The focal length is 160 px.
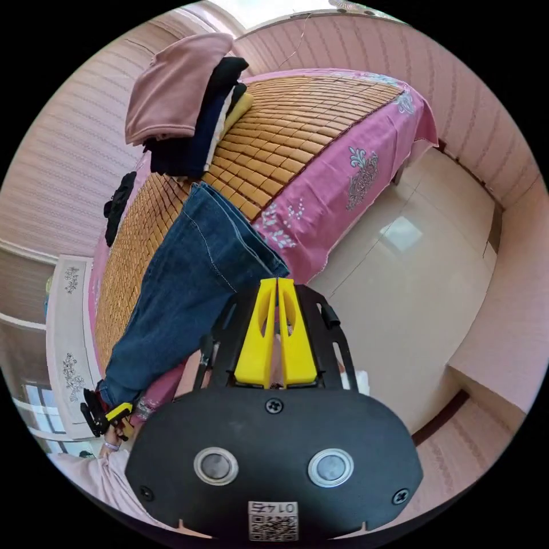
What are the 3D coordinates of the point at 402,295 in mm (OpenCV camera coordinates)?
(519, 61, 539)

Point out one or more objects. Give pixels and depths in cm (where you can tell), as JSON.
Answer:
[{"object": "jeans", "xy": [189, 286]}, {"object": "pink sheet", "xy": [354, 171], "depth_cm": 21.9}]

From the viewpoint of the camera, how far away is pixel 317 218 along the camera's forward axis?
0.243 m

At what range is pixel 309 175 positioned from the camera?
214 millimetres

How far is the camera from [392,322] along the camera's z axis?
542mm

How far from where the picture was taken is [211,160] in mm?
317

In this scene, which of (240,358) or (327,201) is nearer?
(240,358)

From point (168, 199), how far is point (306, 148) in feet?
1.352

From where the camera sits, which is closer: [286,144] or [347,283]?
[286,144]

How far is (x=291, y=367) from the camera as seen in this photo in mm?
62

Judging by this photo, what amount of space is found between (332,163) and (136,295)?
59.8 centimetres

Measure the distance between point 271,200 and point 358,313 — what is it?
582 mm

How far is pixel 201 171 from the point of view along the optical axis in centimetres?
29.8

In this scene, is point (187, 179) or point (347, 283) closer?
point (187, 179)

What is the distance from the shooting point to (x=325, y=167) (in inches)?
8.29

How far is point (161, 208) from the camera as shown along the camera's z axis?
39.0 centimetres

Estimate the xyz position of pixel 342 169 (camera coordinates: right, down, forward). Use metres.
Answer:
(0.110, -0.183, 0.215)

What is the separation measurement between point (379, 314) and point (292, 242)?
55.2 centimetres
